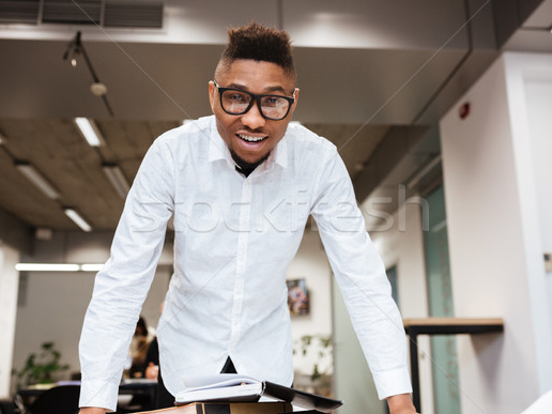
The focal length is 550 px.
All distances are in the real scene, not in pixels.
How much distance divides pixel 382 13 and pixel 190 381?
2520mm

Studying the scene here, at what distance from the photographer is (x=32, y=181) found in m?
6.17

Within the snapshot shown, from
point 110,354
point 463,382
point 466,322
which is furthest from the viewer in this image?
point 463,382

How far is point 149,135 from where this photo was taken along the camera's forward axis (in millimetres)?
5001

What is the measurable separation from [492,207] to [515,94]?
62cm

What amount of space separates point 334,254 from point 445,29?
2.22 metres

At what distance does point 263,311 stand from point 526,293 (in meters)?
2.00

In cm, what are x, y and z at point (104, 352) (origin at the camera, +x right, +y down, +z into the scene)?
(-27, 23, 89)

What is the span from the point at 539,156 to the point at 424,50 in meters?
0.83

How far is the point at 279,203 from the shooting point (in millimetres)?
1111

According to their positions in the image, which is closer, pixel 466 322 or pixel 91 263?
pixel 466 322

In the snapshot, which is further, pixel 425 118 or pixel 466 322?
pixel 425 118

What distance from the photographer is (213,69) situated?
3.07 metres

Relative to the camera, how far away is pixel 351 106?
3603 mm

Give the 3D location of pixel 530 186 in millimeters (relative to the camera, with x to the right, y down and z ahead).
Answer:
(1288, -103, 2793)

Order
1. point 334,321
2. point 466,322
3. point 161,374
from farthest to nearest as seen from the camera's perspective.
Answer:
point 334,321 > point 466,322 > point 161,374

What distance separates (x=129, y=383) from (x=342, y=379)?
14.6 feet

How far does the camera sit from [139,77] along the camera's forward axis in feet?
10.4

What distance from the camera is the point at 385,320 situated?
0.98 meters

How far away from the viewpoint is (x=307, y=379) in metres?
7.29

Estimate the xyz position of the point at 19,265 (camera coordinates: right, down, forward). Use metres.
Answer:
(-3.79, 0.87, 8.20)

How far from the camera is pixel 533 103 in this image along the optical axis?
2974mm

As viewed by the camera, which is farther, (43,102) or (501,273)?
(43,102)
